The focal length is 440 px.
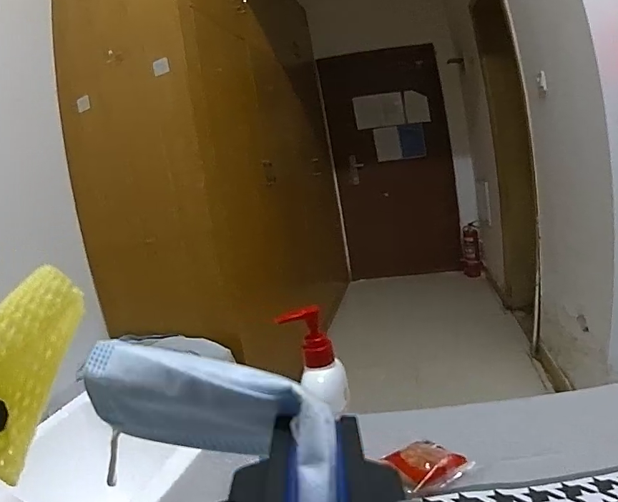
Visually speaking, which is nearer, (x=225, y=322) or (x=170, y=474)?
(x=170, y=474)

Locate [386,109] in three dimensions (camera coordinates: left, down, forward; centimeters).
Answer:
(-66.5, -125.3, 366.2)

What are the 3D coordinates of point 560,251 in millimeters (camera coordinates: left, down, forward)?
(-1041, -30, 1615)

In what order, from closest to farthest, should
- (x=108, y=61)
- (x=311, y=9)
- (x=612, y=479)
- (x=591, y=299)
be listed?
1. (x=612, y=479)
2. (x=591, y=299)
3. (x=108, y=61)
4. (x=311, y=9)

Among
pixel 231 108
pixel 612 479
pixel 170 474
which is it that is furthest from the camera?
pixel 231 108

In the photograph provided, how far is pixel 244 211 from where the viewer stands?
1.77 meters

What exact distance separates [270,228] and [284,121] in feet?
2.66

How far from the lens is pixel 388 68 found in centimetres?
358.1

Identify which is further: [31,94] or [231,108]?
[231,108]

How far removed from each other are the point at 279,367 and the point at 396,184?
235.2 cm

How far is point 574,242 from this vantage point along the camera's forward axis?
56.93 inches

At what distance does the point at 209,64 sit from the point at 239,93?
11.37 inches

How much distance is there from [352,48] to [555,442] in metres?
3.79

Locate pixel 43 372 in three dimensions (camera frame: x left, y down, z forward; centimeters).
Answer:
(13.9, 5.8, 19.2)

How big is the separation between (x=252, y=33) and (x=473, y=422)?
217.4 cm

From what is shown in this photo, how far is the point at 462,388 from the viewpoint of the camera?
1883mm

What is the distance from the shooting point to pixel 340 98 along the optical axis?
3.73 metres

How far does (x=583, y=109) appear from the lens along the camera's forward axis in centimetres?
117.9

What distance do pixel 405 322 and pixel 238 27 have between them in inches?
80.43

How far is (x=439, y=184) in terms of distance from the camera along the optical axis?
12.129 ft

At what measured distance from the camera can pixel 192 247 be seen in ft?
4.90

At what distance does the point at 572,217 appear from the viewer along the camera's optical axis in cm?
143.0
